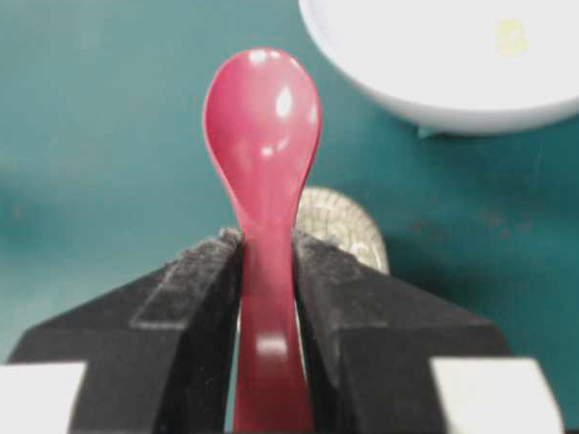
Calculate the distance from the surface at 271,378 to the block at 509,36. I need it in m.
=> 0.213 metres
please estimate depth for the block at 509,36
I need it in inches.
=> 11.4 inches
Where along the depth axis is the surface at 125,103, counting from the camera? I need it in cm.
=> 35.1 centimetres
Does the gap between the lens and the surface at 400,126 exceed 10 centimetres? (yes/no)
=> Yes
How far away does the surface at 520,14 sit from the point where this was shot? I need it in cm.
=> 31.0 centimetres
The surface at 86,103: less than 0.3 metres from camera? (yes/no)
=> No
